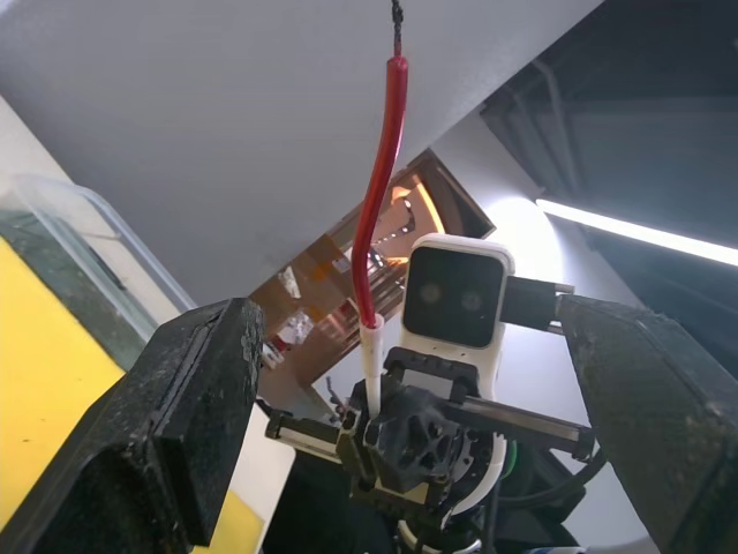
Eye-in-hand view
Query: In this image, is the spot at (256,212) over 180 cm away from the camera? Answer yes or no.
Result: no
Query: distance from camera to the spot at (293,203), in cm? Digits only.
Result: 85
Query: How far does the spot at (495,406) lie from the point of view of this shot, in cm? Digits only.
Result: 16
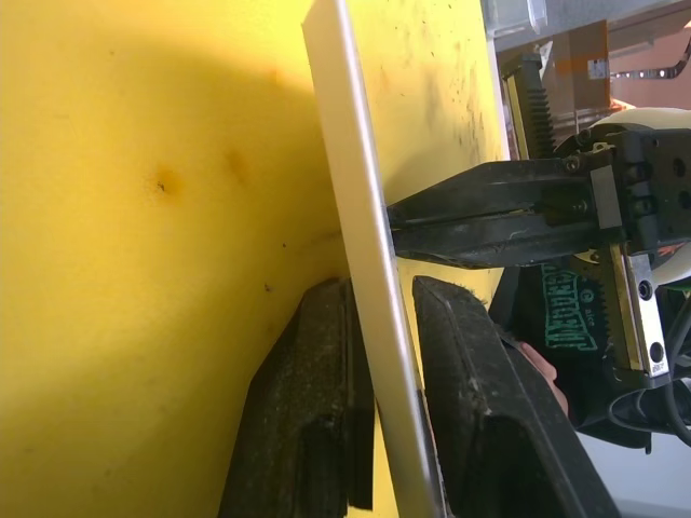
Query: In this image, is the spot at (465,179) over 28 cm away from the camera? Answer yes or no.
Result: no
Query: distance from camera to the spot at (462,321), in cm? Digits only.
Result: 7
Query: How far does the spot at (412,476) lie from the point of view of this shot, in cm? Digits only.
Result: 6
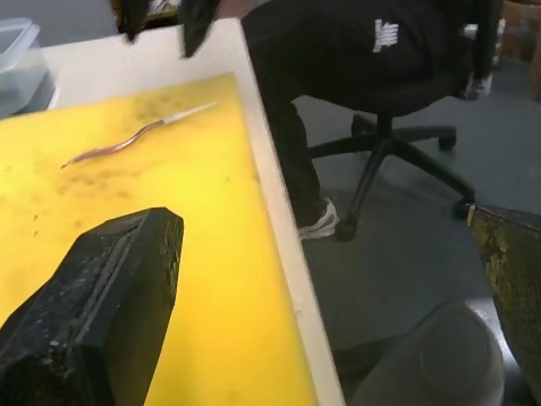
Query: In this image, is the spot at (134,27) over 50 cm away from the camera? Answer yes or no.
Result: no
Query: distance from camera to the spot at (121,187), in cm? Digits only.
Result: 26
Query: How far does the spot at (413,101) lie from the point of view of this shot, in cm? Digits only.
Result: 93
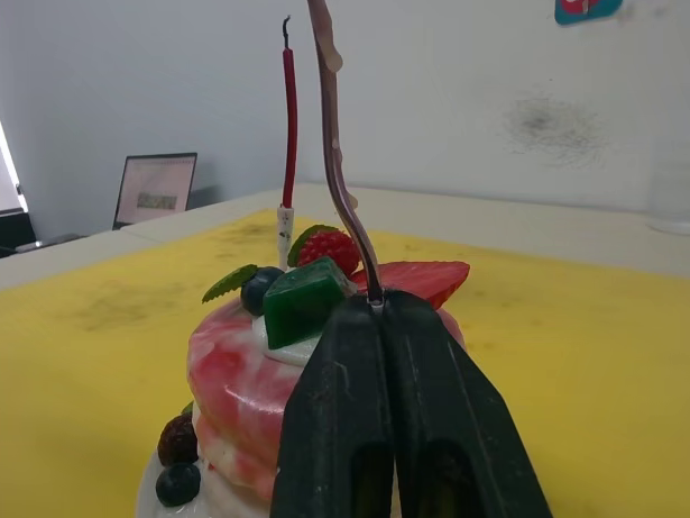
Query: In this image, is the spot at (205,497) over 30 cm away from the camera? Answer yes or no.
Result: no
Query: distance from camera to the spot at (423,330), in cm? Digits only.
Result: 8
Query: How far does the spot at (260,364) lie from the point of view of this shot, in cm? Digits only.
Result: 12
